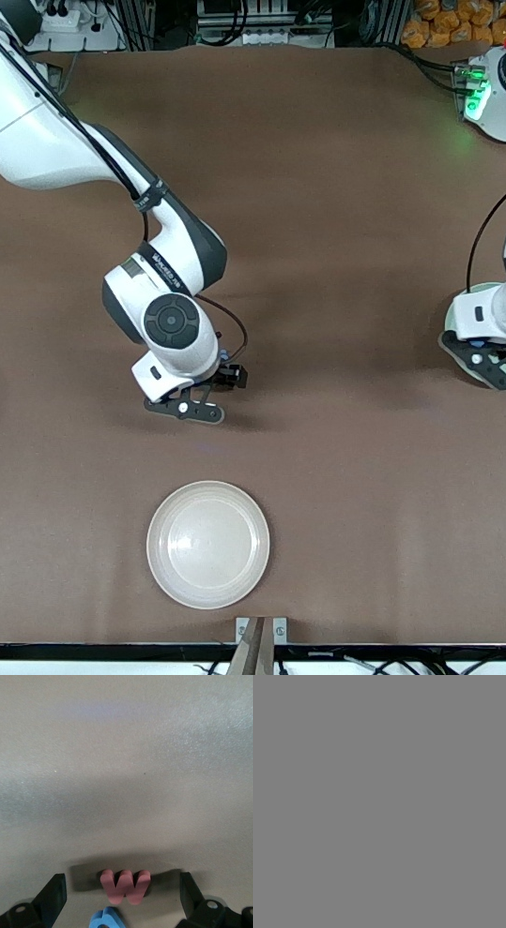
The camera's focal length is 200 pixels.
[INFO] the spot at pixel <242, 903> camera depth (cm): 15.1
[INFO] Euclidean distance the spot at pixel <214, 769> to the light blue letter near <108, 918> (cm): 13.4
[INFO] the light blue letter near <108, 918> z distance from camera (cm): 15.3
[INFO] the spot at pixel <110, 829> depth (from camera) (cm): 14.9
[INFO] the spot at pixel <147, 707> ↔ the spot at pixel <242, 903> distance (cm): 16.1
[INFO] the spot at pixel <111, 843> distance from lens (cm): 15.0
